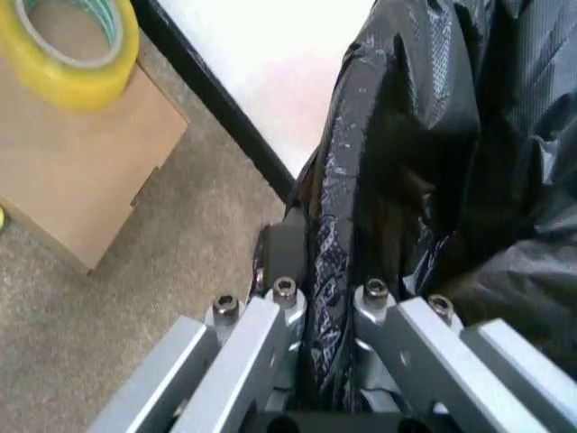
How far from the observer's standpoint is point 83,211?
0.990 feet

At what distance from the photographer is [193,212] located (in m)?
0.442

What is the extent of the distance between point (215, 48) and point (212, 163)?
0.435ft

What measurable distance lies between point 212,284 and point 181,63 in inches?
10.21

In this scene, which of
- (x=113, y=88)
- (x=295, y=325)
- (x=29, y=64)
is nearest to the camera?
(x=295, y=325)

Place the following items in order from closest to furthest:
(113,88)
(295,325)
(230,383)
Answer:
(230,383)
(295,325)
(113,88)

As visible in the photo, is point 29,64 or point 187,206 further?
point 187,206

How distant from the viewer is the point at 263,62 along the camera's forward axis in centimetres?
39.5

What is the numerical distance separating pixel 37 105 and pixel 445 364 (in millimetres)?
376

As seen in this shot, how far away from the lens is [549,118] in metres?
0.165

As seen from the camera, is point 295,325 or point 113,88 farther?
point 113,88

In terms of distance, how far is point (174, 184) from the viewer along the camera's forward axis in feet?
1.411

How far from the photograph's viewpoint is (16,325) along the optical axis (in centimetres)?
29.5

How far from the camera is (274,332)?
0.079 m

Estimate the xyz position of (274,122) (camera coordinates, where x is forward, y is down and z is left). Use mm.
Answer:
(454, -114, 20)

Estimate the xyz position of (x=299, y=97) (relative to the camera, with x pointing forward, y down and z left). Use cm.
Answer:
(40.9, -12.8, -1.8)

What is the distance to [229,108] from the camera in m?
0.470

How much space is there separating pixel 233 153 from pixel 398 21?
0.403 meters

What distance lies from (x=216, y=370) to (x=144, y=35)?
1.561 ft

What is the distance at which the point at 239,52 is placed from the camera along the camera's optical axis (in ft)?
1.315

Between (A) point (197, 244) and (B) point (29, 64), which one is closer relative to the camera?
(B) point (29, 64)

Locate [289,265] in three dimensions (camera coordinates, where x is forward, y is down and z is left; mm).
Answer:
(102, 12, -1)

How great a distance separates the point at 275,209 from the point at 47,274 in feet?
1.110
